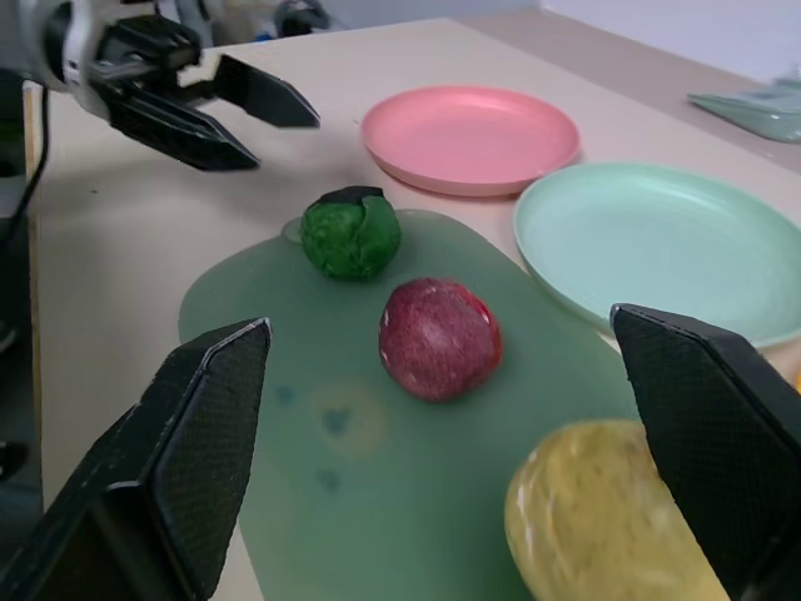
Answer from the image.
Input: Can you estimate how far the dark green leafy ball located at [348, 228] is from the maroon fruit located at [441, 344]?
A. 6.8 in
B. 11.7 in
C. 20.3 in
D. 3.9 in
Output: D. 3.9 in
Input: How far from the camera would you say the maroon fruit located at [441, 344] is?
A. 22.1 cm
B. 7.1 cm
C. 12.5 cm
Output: A. 22.1 cm
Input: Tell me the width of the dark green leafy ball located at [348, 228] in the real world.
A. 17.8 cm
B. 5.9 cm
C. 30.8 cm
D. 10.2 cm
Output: B. 5.9 cm
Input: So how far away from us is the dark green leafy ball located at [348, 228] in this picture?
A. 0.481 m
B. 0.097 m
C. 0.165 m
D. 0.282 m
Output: D. 0.282 m
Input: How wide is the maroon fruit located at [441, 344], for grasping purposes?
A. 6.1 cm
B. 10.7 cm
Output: A. 6.1 cm
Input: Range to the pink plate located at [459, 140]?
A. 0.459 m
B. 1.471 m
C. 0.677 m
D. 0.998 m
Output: A. 0.459 m
